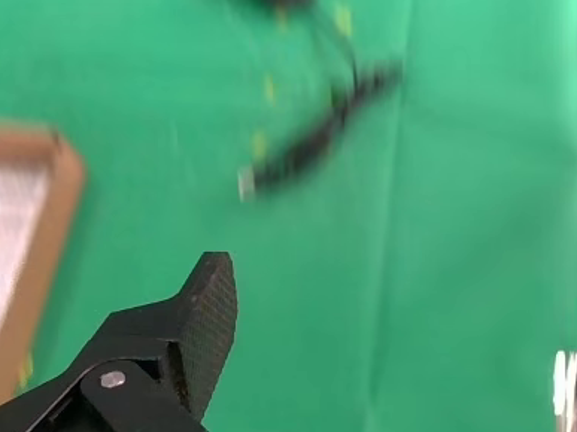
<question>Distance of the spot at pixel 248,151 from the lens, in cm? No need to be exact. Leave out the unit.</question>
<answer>54</answer>
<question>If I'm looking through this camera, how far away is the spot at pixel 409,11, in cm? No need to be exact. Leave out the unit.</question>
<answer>60</answer>
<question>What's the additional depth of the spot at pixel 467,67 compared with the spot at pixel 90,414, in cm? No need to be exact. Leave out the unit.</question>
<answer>45</answer>
